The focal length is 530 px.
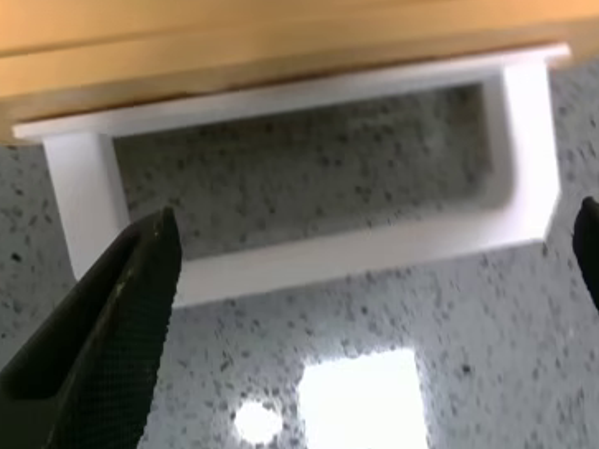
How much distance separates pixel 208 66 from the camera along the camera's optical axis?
0.116 meters

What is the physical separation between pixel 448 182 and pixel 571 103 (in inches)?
2.28

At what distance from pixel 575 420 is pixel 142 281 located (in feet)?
0.628

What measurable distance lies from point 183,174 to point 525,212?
115mm

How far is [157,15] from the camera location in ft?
0.388

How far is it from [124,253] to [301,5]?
2.59 inches

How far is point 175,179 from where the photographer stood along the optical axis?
0.192 metres

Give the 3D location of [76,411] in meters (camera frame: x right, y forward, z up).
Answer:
(-0.030, 0.073, -0.025)

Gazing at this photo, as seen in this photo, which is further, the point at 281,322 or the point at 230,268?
the point at 281,322

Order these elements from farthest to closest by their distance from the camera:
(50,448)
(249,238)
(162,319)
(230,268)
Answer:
1. (249,238)
2. (230,268)
3. (162,319)
4. (50,448)

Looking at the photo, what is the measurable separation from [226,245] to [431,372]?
9.2 cm

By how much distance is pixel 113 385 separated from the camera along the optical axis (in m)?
0.084

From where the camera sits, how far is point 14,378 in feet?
0.250

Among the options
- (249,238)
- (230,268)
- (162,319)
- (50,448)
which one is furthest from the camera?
(249,238)

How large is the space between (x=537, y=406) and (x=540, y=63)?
0.135 m

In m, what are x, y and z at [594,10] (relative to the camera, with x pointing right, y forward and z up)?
(0.069, 0.120, 0.050)

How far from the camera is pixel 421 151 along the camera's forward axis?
19.7 centimetres

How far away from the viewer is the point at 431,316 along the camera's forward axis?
0.201m

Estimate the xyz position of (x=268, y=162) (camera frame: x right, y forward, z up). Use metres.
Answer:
(-0.011, 0.194, 0.022)

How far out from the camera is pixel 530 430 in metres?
0.206

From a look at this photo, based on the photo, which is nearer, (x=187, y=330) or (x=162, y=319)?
(x=162, y=319)

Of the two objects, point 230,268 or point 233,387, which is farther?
point 233,387

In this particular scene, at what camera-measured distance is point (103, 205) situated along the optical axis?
151 millimetres
